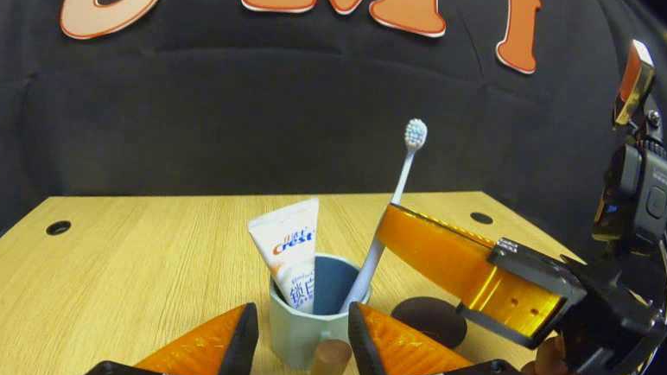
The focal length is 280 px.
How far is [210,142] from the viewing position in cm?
47.8

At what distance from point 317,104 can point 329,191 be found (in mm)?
210

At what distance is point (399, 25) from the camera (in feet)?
1.38

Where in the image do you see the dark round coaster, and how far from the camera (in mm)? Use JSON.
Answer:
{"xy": [434, 317], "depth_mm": 296}

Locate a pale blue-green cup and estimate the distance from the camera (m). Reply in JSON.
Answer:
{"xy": [304, 330], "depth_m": 0.179}

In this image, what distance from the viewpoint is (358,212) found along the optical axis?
0.55m

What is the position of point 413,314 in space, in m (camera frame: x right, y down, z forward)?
(0.104, 0.177, 0.303)

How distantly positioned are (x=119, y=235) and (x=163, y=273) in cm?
15.2

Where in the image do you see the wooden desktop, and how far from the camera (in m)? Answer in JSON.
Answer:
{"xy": [140, 288], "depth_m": 0.279}

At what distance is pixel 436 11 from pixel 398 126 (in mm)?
292

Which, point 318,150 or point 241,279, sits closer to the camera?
point 241,279

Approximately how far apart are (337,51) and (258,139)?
0.24 metres

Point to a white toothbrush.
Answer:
(397, 187)

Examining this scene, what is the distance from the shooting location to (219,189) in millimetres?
533

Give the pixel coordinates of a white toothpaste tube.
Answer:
(288, 243)

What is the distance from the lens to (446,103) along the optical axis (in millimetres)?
531

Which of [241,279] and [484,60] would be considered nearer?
[241,279]

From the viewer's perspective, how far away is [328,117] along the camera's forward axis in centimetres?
50.1

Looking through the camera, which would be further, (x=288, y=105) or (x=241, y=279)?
(x=288, y=105)

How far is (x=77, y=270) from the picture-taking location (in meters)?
0.27

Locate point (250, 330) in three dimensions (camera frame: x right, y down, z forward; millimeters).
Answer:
(-40, 82, 117)

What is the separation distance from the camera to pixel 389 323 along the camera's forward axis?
120 mm
